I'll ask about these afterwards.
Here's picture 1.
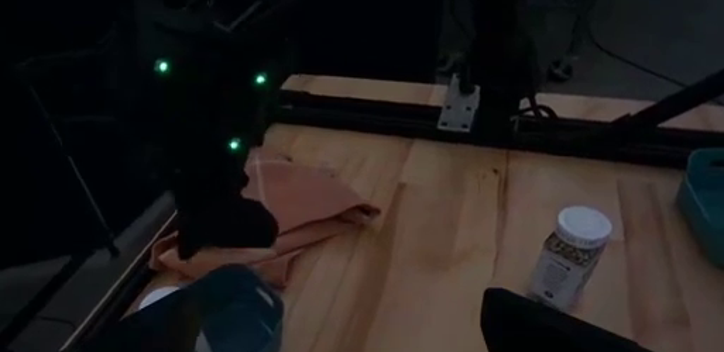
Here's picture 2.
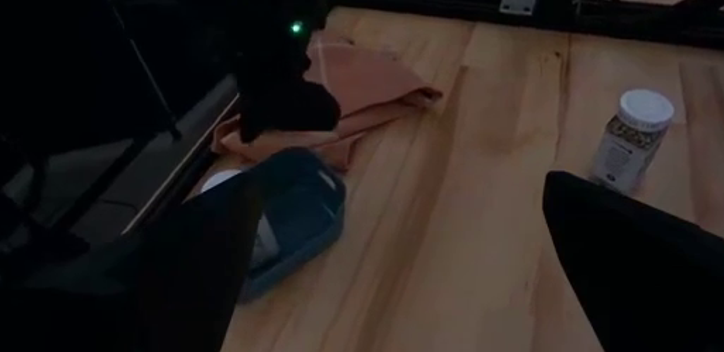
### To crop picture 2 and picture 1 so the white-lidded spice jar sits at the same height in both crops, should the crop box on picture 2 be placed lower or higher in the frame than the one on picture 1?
higher

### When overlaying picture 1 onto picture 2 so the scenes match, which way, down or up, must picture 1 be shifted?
up

